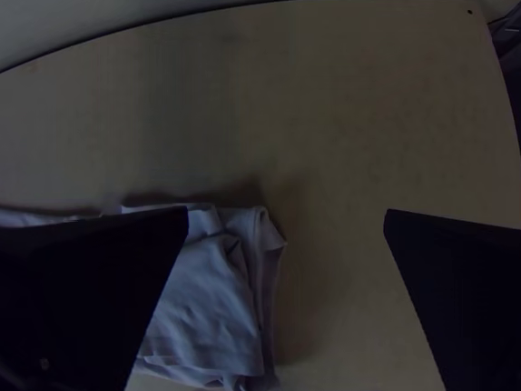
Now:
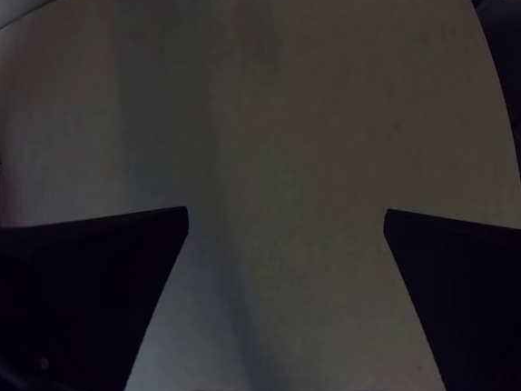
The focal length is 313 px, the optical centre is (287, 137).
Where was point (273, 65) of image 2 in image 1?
[303, 150]
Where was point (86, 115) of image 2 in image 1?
[109, 182]
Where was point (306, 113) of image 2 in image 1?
[334, 201]
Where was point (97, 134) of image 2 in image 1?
[122, 203]
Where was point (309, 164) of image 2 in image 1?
[333, 250]
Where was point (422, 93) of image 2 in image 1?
[447, 180]
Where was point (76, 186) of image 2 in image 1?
hidden
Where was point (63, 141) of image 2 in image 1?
[86, 205]
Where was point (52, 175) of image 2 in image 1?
hidden
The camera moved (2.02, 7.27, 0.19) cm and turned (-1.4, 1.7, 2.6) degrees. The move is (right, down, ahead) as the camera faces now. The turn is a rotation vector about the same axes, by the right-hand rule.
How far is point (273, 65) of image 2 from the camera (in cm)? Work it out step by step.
In image 1: (303, 150)
Lens distortion: small
Corrected for the turn = (303, 150) rotated by (1.4, -1.7, -2.6) degrees = (294, 142)
Shift in y = 142 - 65 = 77 px
Pixels from centre = 142 - 137 = 5 px
Depth = (focal length · move down - pixels from centre · move ahead) / shift = (313 · 7.27 - 5 · 0.19) / 77 = (2275.51 - 0.95) / 77 = 2274.56 / 77 = 29.5 cm
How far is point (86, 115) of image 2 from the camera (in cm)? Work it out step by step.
In image 1: (109, 182)
Lens distortion: too large to triangulate
Estimated depth ≈ 28.3 cm
